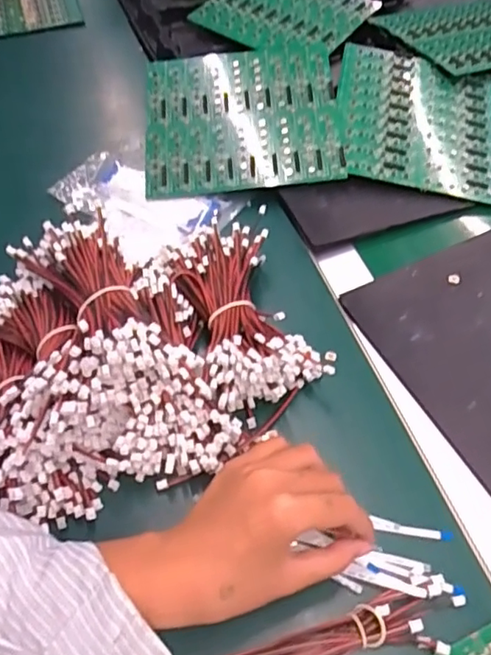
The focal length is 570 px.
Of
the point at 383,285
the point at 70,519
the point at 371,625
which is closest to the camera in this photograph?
the point at 371,625

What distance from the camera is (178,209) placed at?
0.545 meters

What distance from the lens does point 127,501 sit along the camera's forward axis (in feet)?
1.309

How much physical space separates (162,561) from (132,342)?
0.412 feet

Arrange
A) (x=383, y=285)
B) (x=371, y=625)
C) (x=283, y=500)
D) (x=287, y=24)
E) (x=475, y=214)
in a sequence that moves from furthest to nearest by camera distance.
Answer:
(x=287, y=24)
(x=475, y=214)
(x=383, y=285)
(x=371, y=625)
(x=283, y=500)

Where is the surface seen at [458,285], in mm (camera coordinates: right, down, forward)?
(184, -37, 487)

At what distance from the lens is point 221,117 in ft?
1.873

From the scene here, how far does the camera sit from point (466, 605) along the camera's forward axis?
0.352 m

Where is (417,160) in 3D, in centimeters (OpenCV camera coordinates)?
(17.1, -16.6, 55.3)

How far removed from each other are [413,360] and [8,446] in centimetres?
29.6

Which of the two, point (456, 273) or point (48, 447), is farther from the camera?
point (456, 273)

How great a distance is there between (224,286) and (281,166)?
0.545 feet

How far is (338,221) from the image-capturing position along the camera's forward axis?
52.3 cm

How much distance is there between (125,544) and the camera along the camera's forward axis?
13.20 inches

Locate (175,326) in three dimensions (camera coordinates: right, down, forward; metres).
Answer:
(-0.053, -0.002, 0.436)

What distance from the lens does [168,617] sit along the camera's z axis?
1.015 ft

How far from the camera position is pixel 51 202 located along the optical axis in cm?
55.9

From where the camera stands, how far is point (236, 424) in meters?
0.403

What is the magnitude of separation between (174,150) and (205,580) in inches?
15.91

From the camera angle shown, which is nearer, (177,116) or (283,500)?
(283,500)

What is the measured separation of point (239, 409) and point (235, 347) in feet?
0.178

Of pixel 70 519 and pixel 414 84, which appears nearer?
pixel 70 519
